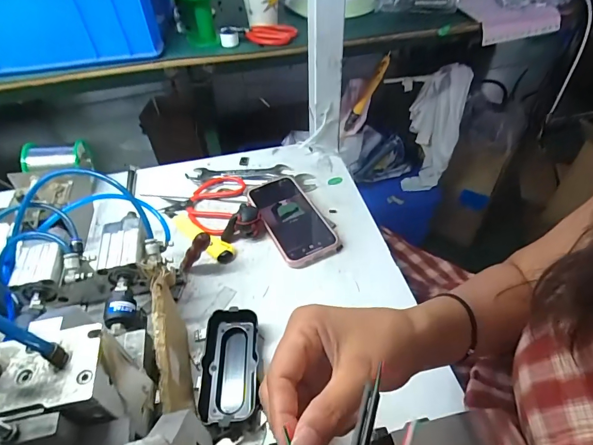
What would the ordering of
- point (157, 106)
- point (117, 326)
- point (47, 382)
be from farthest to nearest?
point (157, 106), point (117, 326), point (47, 382)

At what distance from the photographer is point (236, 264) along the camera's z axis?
464 millimetres

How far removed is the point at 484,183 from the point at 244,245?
87.7 centimetres

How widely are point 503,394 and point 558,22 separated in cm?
63.8

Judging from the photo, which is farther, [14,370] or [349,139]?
[349,139]

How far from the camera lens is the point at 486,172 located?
1081mm

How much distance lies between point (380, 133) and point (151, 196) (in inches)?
25.97

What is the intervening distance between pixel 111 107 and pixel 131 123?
12.9 centimetres

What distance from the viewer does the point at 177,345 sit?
368mm

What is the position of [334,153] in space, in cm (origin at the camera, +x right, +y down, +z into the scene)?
(6.2, -11.4, 60.6)

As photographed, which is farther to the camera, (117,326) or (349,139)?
(349,139)

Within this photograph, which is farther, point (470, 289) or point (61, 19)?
point (61, 19)

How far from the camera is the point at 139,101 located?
165.3cm

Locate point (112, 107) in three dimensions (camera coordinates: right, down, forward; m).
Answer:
(-0.855, -0.537, 1.703)

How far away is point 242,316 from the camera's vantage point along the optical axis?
15.30 inches

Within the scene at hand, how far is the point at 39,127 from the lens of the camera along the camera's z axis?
177.1 cm

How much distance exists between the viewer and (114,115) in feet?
5.783

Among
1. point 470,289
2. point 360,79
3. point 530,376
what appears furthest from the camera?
point 360,79

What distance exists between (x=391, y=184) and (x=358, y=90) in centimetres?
33.5

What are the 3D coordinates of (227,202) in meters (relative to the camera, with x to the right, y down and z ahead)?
(-0.101, -0.029, 0.541)

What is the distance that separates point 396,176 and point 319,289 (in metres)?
0.738

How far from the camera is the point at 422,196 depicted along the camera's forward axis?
1.071m

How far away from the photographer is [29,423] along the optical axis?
172 mm
